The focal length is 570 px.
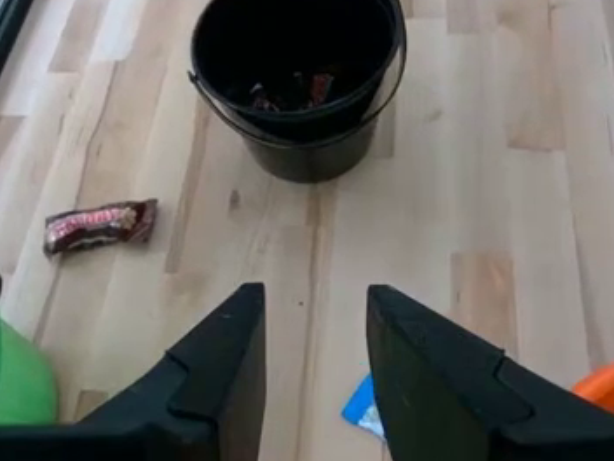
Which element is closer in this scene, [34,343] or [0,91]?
[34,343]

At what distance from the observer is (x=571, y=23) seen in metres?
0.509

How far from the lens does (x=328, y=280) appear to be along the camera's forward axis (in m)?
0.429

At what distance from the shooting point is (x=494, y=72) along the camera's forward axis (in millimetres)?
495

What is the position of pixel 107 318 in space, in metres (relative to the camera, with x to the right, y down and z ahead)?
(-0.156, 0.069, 0.433)

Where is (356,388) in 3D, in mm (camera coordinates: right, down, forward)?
(33, 107, 391)

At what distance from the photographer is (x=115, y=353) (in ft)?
1.381

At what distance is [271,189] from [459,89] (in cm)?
18.4

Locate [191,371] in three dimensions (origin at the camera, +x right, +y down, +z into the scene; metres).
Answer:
(-0.014, 0.017, 0.069)

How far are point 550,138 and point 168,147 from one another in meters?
0.320

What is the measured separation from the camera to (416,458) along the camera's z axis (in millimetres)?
84

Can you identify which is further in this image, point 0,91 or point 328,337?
point 0,91

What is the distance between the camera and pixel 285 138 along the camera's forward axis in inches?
15.17

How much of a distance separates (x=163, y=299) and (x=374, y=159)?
0.669 ft

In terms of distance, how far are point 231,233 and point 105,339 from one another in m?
0.127

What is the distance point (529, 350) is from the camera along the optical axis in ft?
1.292

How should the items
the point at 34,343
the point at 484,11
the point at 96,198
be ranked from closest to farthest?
the point at 34,343
the point at 96,198
the point at 484,11

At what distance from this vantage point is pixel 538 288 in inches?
16.17

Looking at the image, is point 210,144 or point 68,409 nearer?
point 68,409

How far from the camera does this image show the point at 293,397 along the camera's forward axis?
0.395 m

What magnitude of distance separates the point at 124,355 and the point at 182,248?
0.093 metres

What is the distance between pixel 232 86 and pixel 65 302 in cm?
22.1

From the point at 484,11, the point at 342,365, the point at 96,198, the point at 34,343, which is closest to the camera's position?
the point at 342,365
